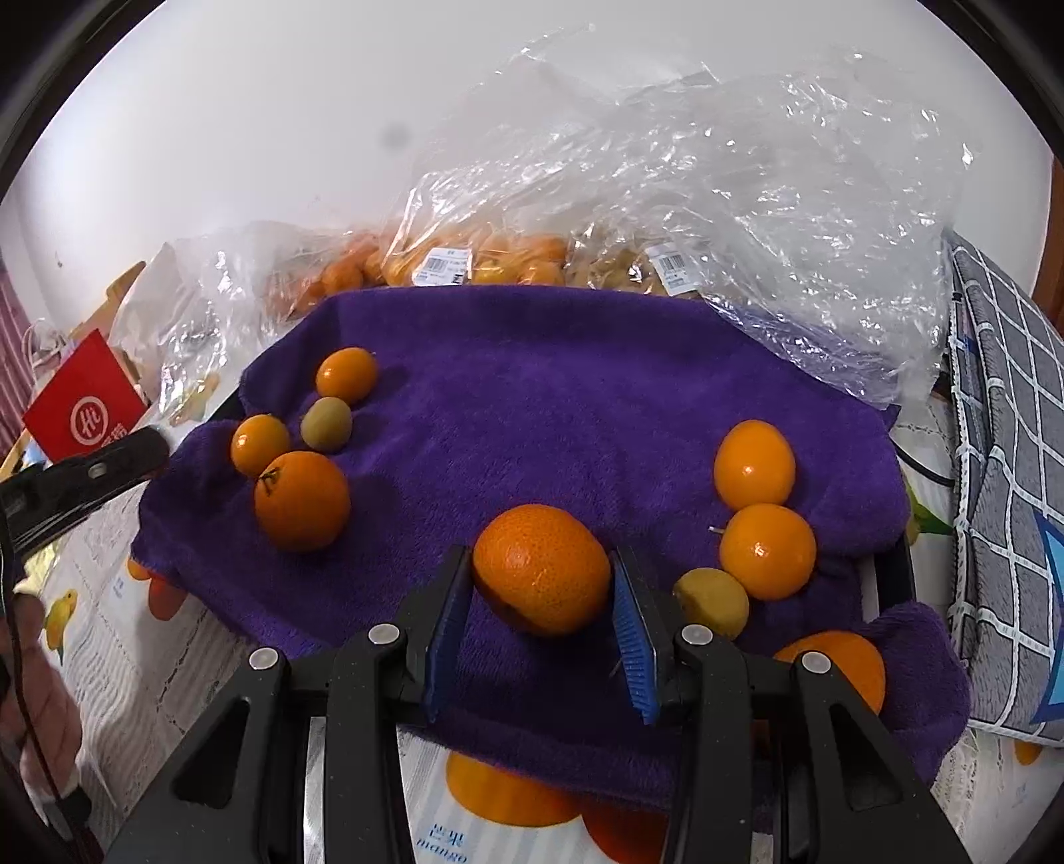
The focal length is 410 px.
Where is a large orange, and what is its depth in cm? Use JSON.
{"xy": [540, 568], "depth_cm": 10.1}
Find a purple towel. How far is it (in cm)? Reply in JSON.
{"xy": [589, 403], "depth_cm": 19.4}
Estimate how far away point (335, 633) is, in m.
0.127
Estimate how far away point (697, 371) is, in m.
0.194
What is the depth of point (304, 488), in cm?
13.7
